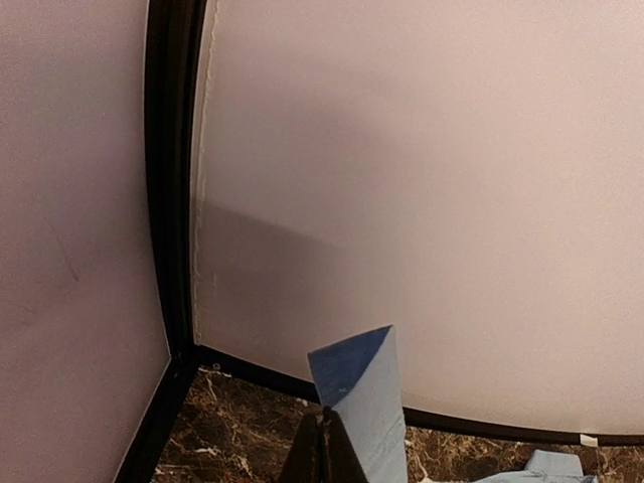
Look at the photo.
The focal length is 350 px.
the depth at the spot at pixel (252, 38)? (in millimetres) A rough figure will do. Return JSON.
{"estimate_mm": 209}
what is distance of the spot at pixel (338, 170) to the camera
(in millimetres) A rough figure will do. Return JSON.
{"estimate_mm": 264}
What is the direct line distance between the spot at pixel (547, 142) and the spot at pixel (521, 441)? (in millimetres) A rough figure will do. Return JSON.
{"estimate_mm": 532}
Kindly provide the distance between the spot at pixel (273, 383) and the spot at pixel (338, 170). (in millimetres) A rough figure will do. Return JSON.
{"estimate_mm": 335}
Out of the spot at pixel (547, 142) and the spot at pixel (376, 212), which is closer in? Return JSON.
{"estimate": "spot at pixel (547, 142)"}
